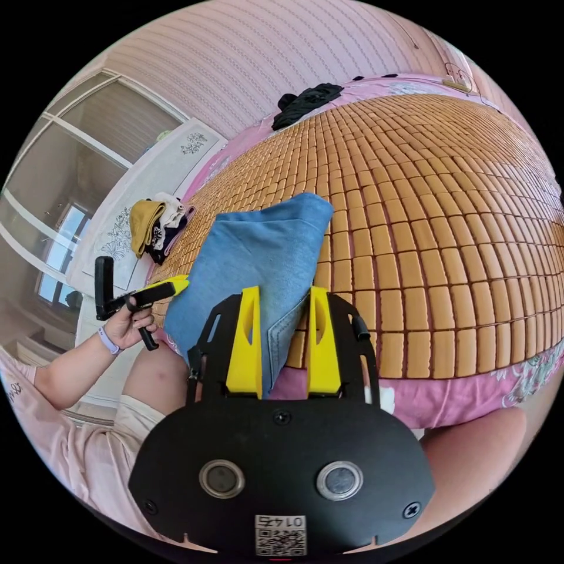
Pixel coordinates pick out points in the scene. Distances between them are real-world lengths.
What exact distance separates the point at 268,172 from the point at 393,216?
0.375 meters

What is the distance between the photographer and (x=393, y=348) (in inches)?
4.65

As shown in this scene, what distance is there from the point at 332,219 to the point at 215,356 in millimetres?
213

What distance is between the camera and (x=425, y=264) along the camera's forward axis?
0.407ft

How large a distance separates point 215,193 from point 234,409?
74.4cm

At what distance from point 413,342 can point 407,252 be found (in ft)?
0.293

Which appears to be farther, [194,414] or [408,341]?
[408,341]

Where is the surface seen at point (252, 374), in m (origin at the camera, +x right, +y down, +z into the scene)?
(-0.012, 0.037, 0.063)

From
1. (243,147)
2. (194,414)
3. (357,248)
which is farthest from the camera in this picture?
(243,147)

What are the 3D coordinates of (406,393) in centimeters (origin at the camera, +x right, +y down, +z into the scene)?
(10.5, 8.9, 9.7)

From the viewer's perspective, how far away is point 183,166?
1007mm

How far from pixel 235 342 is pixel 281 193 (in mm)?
324

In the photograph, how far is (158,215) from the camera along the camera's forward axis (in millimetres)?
557

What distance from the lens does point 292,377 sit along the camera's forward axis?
0.521 ft

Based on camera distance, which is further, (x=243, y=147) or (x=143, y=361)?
(x=243, y=147)

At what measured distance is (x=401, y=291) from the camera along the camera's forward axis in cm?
13.1

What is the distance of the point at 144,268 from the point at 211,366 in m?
1.173

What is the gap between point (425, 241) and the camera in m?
0.129

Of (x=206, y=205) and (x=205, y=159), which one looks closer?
(x=206, y=205)

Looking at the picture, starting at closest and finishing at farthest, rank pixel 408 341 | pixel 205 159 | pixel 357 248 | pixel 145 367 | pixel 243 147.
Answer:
pixel 408 341 < pixel 357 248 < pixel 145 367 < pixel 243 147 < pixel 205 159

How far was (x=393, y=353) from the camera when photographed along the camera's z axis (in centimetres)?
11.6

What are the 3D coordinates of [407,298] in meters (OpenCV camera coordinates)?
(0.115, 0.010, 0.126)

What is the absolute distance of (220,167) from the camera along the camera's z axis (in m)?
0.830
